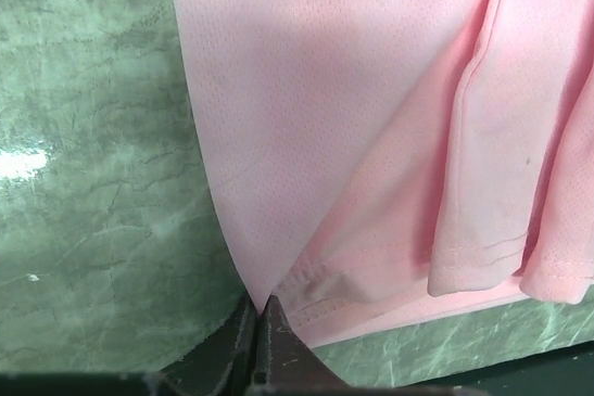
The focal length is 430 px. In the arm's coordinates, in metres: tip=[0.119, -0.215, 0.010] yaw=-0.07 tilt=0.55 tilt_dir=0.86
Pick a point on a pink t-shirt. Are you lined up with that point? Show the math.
Pink t-shirt: at (414, 149)
Where the gripper would land: (260, 301)
Offset right in the image ≈ 0.053 m
Offset up in the image ≈ 0.051 m
Image right, in the arm's axes = (cos(yaw), sin(yaw)) = (cos(-0.07), sin(-0.07)) = (0.998, -0.070)
Image up, in the arm's axes = (-sin(yaw), cos(yaw)) = (0.070, 0.998)
Move = offset right * image right + offset up * image up = 0.053 * (0.998, -0.070) + 0.051 * (0.070, 0.998) = (0.056, 0.047) m
Goal = tip + move = (0.119, -0.215) + (0.056, 0.047) = (0.175, -0.168) m
Length of the move = sqrt(0.056^2 + 0.047^2) = 0.073 m
Lined up (within 0.02 m)? 0.073 >= 0.02, so no
